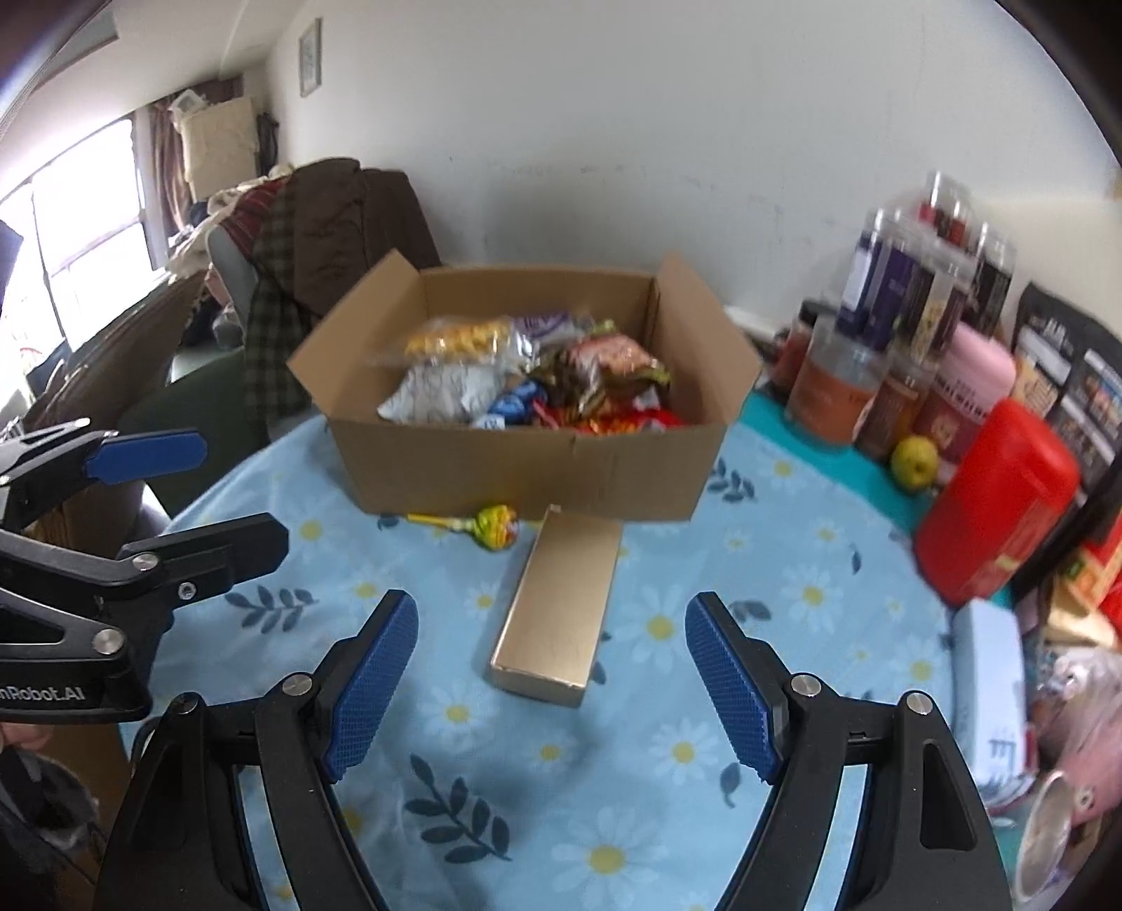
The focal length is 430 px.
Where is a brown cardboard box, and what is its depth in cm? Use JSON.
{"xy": [526, 462], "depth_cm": 23.8}
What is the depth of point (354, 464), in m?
0.248
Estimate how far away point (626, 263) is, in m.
0.661
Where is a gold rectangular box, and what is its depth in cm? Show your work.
Location: (557, 606)
Edges: (515, 593), (604, 617)
Span in the image = sqrt((604 - 515)**2 + (617 - 593)**2) = 92 px
Physical span ~ 4.5 cm
Depth = focal length * physical span / span in the image = 430 * 4.5 / 92 = 21.0 cm
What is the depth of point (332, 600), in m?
0.232
